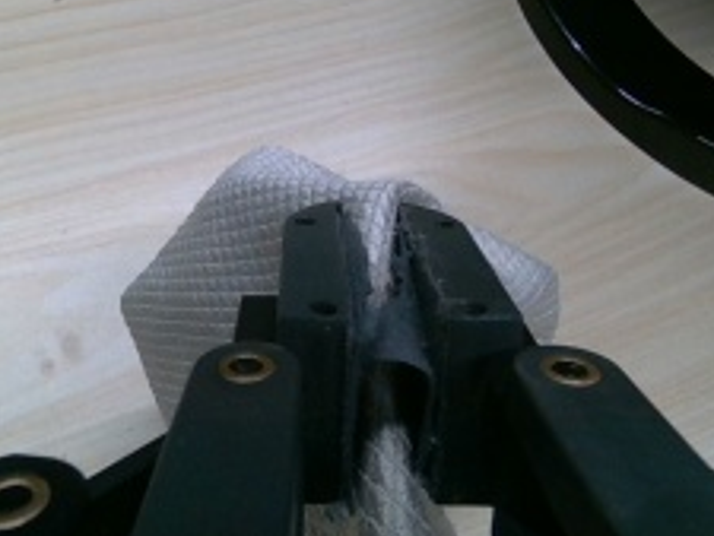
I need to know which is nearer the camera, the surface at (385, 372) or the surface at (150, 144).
the surface at (385, 372)
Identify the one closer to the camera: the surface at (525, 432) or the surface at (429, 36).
the surface at (525, 432)
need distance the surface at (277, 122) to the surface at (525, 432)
0.194 m
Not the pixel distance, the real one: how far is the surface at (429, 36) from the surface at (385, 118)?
0.045 m
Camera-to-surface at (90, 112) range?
0.238 m
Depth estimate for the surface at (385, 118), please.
0.252 m
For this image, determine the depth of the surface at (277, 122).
0.246 m
